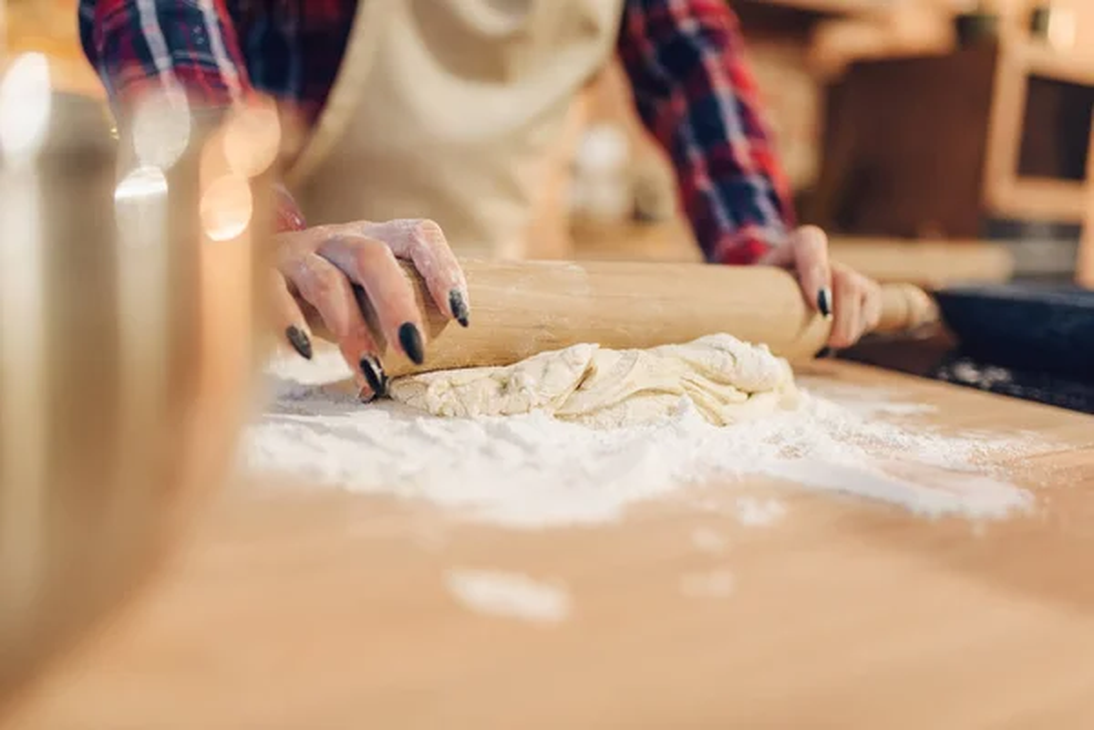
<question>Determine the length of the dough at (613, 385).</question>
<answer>20.4 centimetres.</answer>
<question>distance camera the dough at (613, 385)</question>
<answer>73.5 centimetres.</answer>
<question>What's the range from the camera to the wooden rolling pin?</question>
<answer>78.9 centimetres.</answer>
